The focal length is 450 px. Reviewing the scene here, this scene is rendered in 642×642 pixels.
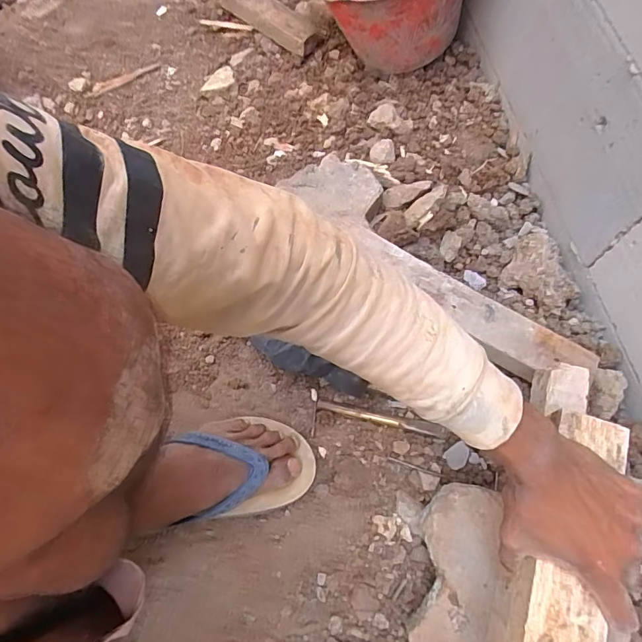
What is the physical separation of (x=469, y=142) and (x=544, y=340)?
358mm

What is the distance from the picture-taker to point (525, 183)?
0.676m

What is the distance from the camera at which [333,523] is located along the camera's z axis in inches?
20.46

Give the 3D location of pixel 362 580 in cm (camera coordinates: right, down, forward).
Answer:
(4.4, 27.8, 48.4)

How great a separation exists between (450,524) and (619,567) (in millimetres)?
163

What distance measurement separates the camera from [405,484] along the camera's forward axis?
530 mm

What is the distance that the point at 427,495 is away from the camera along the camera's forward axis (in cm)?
53.1

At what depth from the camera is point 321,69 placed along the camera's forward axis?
85.2cm

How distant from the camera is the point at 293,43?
2.841 ft

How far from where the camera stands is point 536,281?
0.605 metres

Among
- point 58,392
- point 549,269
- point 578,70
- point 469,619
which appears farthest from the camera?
point 549,269

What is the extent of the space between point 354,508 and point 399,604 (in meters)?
0.103

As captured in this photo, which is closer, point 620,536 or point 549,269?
point 620,536

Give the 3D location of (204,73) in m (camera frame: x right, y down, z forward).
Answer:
(-0.228, -0.483, 0.884)

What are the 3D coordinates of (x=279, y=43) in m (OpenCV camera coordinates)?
(-0.082, -0.544, 0.888)

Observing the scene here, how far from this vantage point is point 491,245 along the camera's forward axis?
0.651 m

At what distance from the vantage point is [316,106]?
80.3cm

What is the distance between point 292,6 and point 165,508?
99.5cm

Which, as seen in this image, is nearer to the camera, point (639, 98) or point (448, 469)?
point (639, 98)

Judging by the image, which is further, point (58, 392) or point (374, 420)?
point (374, 420)

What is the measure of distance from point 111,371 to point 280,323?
0.216 meters

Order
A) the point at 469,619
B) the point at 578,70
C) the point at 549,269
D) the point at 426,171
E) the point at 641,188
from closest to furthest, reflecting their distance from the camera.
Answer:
the point at 469,619 → the point at 641,188 → the point at 578,70 → the point at 549,269 → the point at 426,171

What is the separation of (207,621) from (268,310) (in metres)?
0.368
